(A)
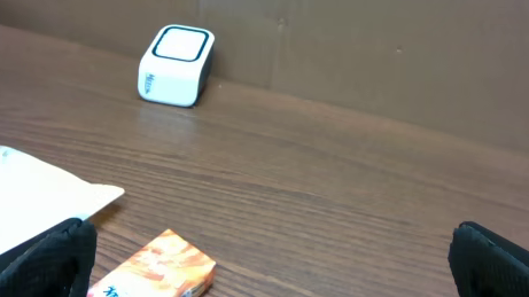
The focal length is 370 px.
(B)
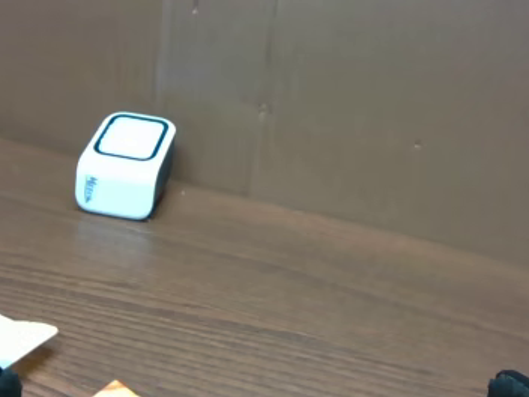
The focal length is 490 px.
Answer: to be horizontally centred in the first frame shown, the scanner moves right.
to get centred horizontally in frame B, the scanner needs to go right.
